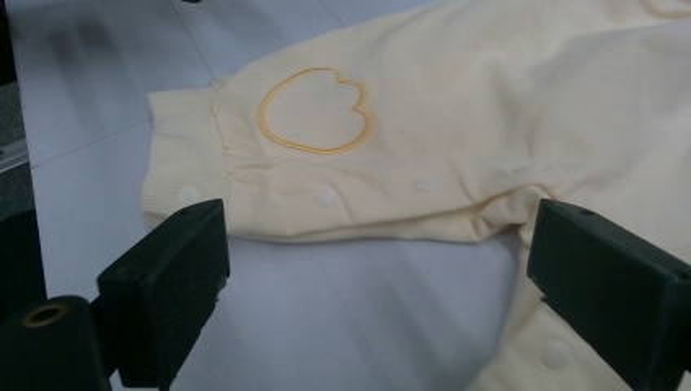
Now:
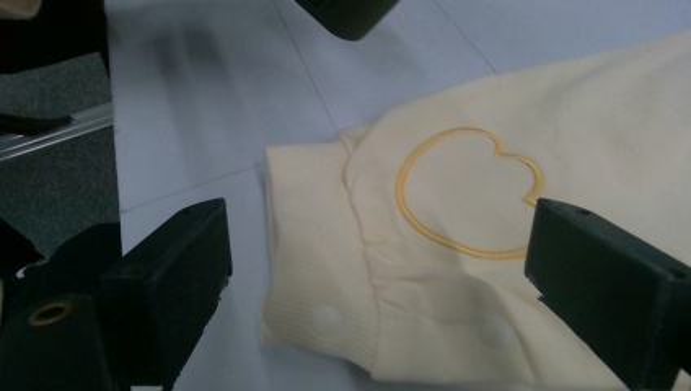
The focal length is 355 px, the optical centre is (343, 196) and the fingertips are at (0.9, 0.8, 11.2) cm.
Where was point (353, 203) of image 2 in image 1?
[217, 124]
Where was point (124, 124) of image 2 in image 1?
[31, 101]
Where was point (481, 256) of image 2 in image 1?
[320, 153]
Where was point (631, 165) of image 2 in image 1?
[435, 79]
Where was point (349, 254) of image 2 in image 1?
[210, 155]
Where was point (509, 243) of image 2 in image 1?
[342, 141]
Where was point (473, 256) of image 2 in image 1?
[314, 152]
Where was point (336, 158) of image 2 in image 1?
[207, 97]
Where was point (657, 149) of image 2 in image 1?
[454, 67]
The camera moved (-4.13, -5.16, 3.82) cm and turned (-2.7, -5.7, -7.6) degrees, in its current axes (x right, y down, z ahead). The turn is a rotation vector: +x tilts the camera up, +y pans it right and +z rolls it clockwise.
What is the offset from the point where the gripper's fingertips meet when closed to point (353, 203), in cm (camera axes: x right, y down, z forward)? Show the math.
Same point in image 1: (217, 124)
Lens distortion: small
Corrected for the turn = (217, 124) rotated by (2.7, 5.7, 7.6) degrees = (266, 95)
Parallax in y = 95 - 203 = -108 px
Pixels from centre = 95 - 196 = -101 px
Depth = (focal length · move down - pixels from centre · move ahead) / parallax = (355 · (-5.16) - (-101) · 3.82) / (-108) = (-1831.8 - (-385.82)) / (-108) = -1445.98 / (-108) = 13.4 cm
Right of the camera = (x - centre x) · depth / focal length = (353 - 343) · 13.4 / 355 = 0.4 cm
Down from the camera = (y - centre y) · depth / focal length = (203 - 196) · 13.4 / 355 = 0.3 cm
From the fingertips = (right, down, depth) - fingertips = (0.4, 0.3, 13.4) - (0.9, 0.8, 11.2) = (-0.5, -0.5, 2.2) cm
Would closing now pinch that exact spot? no
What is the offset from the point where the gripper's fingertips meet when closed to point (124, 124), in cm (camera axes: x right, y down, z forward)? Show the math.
Same point in image 1: (31, 101)
Lens distortion: small
Corrected for the turn = (31, 101) rotated by (2.7, 5.7, 7.6) degrees = (99, 55)
Parallax in y = 55 - 124 = -69 px
Pixels from centre = 55 - 196 = -141 px
Depth = (focal length · move down - pixels from centre · move ahead) / parallax = (355 · (-5.16) - (-141) · 3.82) / (-69) = (-1831.8 - (-538.62)) / (-69) = -1293.18 / (-69) = 18.7 cm
Right of the camera ≈ -11.7 cm
Down from the camera ≈ -3.8 cm
From the fingertips = (right, down, depth) - fingertips = (-11.7, -3.8, 18.7) - (0.9, 0.8, 11.2) = (-12.6, -4.6, 7.5) cm
Would closing now pinch that exact spot? no
